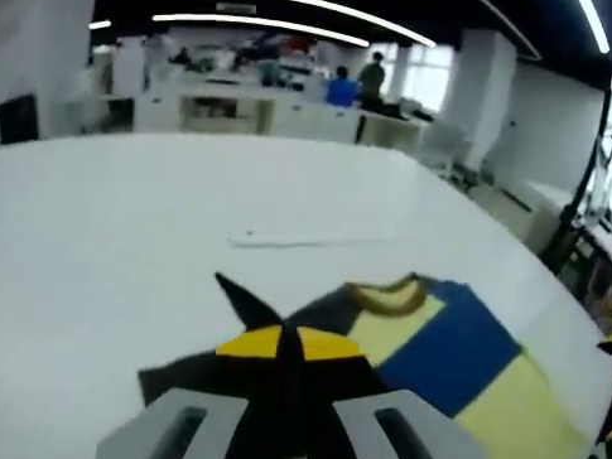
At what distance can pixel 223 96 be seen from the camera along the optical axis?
1938 mm

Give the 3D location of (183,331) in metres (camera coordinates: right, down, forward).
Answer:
(-0.124, 0.107, 0.243)

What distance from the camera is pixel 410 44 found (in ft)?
15.012

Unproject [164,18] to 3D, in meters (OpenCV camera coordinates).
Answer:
(-3.064, -4.691, 3.944)

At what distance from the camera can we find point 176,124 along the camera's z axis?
182.6 centimetres

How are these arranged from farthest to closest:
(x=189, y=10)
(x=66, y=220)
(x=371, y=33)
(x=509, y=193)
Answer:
(x=371, y=33) > (x=189, y=10) > (x=509, y=193) > (x=66, y=220)

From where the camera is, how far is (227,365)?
78mm

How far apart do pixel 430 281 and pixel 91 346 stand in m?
0.449

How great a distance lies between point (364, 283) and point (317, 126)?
2110 millimetres

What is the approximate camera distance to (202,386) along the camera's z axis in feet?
0.210

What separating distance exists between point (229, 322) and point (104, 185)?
42.3 centimetres

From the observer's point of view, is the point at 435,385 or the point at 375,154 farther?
the point at 375,154

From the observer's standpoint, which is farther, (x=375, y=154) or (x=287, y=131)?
(x=287, y=131)

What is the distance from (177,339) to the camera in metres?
0.232

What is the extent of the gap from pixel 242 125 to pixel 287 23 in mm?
3186

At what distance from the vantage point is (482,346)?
275 millimetres

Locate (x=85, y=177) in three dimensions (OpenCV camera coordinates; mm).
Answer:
(-502, -114, 451)

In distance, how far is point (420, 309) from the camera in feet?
1.068

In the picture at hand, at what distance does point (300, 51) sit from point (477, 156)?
14.409 ft

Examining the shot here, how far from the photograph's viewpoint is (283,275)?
0.346 meters

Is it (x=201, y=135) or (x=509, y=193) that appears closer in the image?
(x=201, y=135)

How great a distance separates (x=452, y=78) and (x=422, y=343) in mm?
4981

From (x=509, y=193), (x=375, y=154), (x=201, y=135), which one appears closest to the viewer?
(x=201, y=135)
